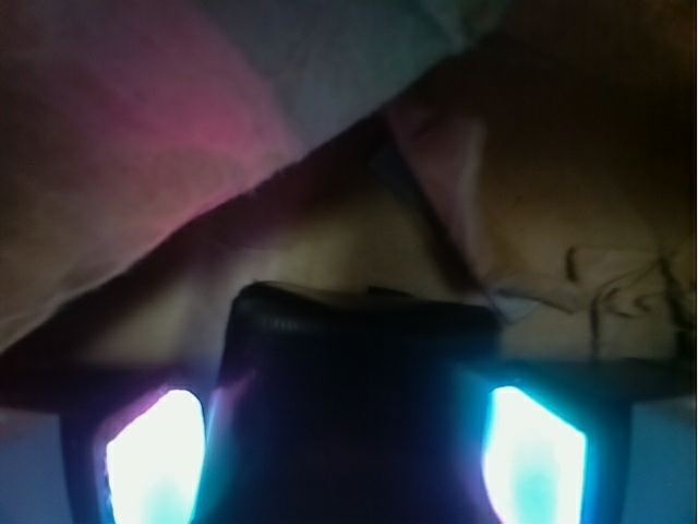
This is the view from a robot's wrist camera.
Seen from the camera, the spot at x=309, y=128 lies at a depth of 8 cm.
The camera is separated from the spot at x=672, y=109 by 7 cm.
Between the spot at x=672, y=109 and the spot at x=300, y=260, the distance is 9 cm.
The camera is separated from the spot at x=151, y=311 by 7 cm.
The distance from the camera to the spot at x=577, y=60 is 7 cm.
